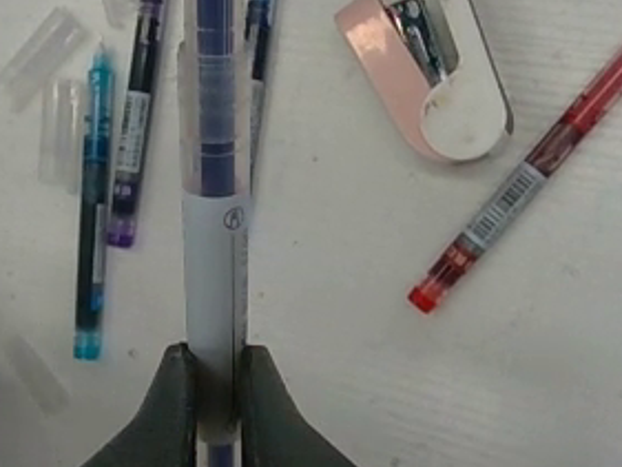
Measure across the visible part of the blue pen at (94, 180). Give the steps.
Physical span ≈ 11.8 cm
Endpoints: (86, 359), (101, 48)
Span in the image = √((101 − 86)² + (359 − 48)²) = 311 px
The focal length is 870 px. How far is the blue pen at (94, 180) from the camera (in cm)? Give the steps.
Distance from the camera = focal length × physical span ÷ span in the image = 870 × 11.8 ÷ 311 = 33.0 cm
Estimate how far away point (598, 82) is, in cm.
26.8
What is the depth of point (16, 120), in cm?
34.7
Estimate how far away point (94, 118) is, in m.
0.327
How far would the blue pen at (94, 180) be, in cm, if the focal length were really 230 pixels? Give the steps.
Distance from the camera = focal length × physical span ÷ span in the image = 230 × 11.8 ÷ 311 = 8.7 cm
